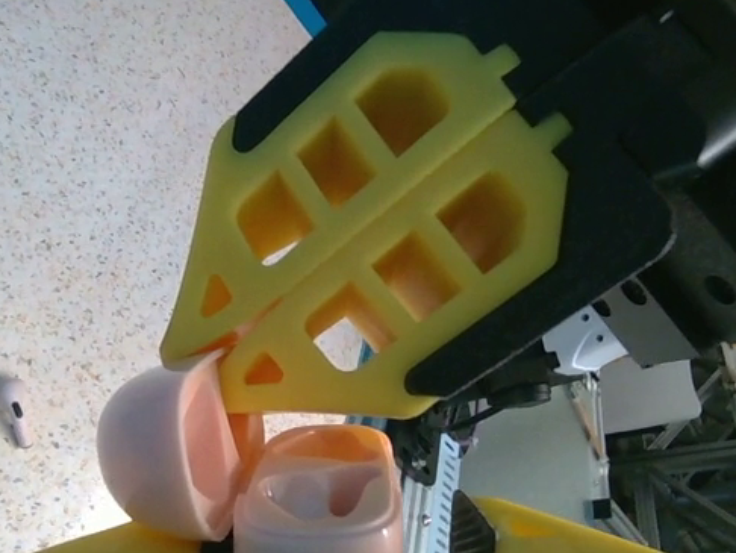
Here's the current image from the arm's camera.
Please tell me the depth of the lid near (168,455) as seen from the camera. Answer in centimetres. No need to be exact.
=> 6
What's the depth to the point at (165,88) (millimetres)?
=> 417
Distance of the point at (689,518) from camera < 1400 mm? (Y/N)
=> N
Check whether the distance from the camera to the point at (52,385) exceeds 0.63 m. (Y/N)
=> N
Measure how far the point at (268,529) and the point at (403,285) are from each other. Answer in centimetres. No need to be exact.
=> 4
